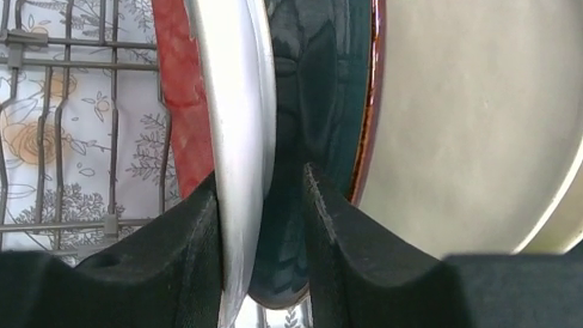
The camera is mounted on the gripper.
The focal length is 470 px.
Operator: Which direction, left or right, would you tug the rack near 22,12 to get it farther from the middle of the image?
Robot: left
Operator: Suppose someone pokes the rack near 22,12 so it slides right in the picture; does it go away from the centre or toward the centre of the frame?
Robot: toward the centre
